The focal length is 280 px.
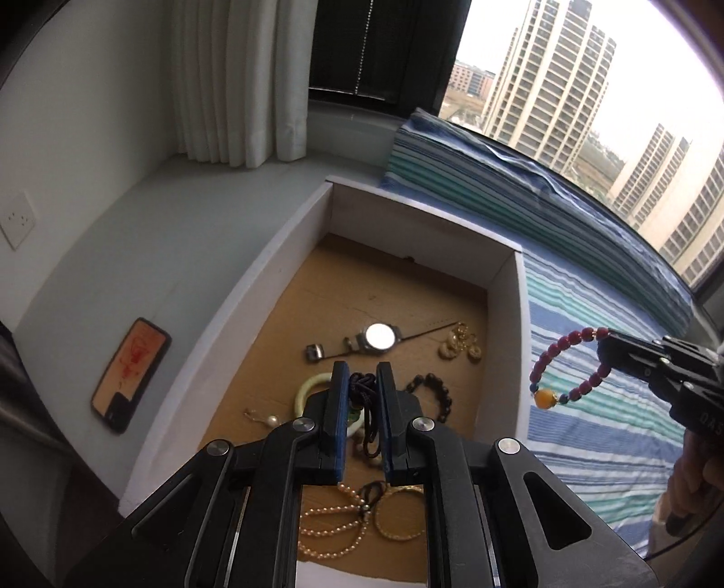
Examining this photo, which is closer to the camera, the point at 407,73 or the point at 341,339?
the point at 341,339

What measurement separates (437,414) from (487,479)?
0.842 feet

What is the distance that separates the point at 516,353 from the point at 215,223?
502 mm

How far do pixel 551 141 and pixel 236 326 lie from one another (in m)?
0.814

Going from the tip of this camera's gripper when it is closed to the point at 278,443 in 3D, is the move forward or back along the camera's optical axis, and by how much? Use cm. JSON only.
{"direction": "back", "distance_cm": 5.7}

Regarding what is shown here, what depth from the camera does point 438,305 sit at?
0.397 metres

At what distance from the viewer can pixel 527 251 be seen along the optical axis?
521mm

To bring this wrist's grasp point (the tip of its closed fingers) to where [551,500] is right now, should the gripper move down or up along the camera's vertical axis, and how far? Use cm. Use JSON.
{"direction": "down", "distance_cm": 1.6}

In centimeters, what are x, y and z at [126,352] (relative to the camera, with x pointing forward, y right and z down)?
(27.2, -31.3, 7.2)

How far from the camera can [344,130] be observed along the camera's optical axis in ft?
1.829

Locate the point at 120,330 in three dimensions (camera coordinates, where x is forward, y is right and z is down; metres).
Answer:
(0.292, -0.348, 0.047)

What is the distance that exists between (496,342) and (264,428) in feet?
0.997

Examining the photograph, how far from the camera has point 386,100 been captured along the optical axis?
22.62 inches

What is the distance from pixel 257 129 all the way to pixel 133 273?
381 mm

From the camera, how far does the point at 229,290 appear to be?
1.196 feet

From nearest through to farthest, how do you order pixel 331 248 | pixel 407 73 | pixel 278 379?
pixel 278 379 < pixel 331 248 < pixel 407 73

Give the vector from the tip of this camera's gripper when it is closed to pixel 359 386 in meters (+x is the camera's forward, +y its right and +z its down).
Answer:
(-0.012, 0.000, 0.004)

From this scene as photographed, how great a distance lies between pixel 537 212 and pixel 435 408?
49.1 cm

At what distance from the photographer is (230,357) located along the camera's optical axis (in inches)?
10.46

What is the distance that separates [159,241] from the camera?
0.396 metres

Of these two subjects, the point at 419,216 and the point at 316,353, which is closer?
the point at 316,353

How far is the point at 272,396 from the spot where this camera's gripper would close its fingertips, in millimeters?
199

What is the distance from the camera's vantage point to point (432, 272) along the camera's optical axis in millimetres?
433

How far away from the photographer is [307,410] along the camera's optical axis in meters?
0.094

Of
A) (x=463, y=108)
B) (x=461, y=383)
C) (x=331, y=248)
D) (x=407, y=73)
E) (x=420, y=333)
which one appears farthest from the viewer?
(x=463, y=108)

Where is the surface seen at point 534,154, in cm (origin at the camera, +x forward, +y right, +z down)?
(56.5, 46.9, -38.7)

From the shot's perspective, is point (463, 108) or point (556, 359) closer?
point (556, 359)
